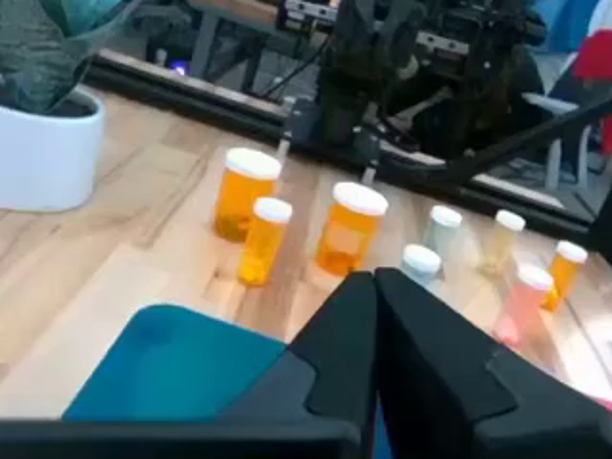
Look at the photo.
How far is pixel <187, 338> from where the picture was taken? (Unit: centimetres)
29
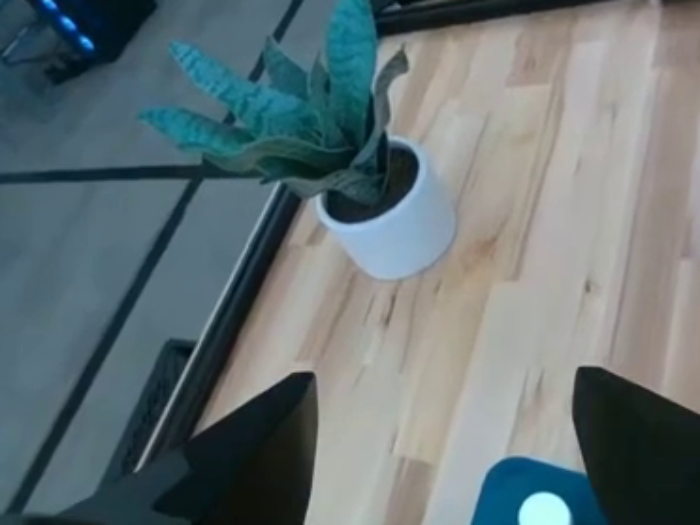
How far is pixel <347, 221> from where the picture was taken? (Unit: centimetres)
48
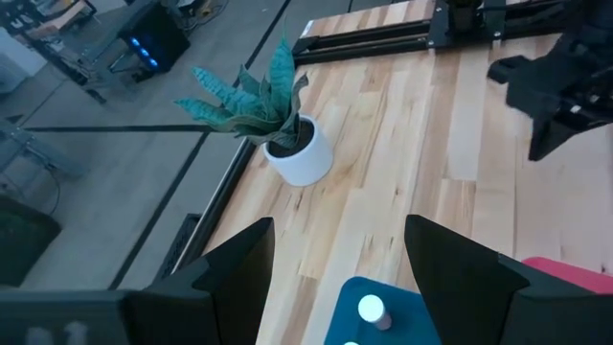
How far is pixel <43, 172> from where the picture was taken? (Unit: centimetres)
297
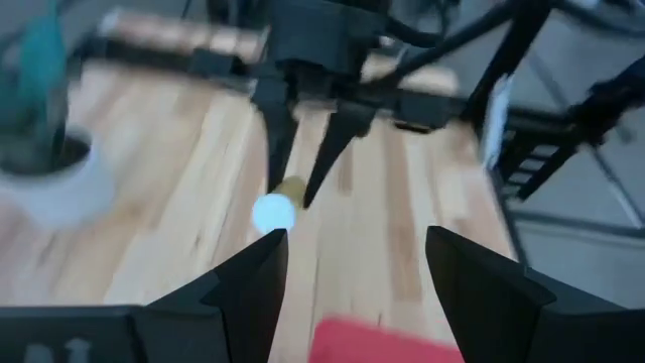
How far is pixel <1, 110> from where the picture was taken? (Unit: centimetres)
29
